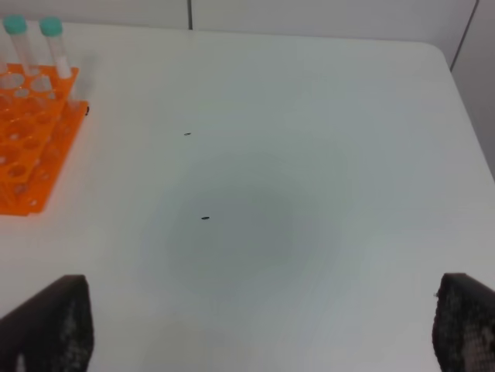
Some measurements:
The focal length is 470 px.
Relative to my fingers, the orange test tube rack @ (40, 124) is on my left.
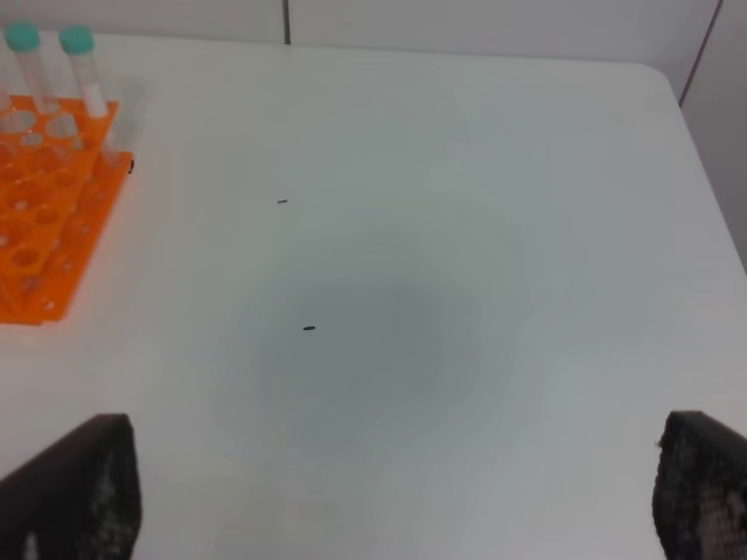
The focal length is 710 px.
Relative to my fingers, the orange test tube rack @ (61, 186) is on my left.
